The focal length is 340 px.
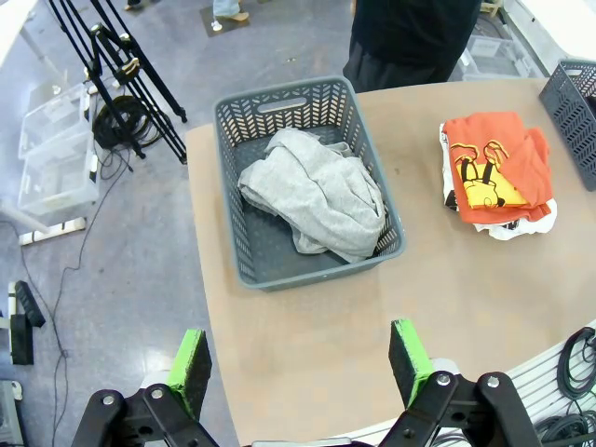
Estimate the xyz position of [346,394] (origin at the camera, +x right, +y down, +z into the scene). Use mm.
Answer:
(80, 265, 475)

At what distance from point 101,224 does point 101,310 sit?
0.433 metres

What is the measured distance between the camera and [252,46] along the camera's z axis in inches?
72.81

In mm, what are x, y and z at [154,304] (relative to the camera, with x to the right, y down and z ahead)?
(-630, 355, 1384)

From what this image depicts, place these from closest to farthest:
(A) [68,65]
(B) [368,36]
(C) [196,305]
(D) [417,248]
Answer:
(D) [417,248], (B) [368,36], (C) [196,305], (A) [68,65]

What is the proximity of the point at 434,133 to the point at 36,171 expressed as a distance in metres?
2.054

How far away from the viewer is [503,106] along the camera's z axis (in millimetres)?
633

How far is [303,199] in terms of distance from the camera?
474 mm

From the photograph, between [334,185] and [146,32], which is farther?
[146,32]

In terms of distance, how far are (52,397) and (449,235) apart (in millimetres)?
1857

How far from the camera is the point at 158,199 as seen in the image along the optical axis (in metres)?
1.544

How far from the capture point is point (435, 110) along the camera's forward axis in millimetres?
630

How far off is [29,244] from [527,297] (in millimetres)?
2183

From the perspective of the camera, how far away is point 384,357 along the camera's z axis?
49.0 centimetres

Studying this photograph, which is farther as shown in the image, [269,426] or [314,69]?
[314,69]

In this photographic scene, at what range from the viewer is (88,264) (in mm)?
1449

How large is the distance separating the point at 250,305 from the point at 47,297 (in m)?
1.528

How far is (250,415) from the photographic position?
0.469 metres

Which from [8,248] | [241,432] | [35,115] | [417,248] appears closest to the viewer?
[241,432]

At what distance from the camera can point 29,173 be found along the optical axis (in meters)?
1.495

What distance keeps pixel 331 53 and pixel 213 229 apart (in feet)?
5.372

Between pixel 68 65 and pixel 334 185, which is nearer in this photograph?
pixel 334 185

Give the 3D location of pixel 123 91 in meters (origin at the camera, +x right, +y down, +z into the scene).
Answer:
(-1.066, -0.821, 1.787)
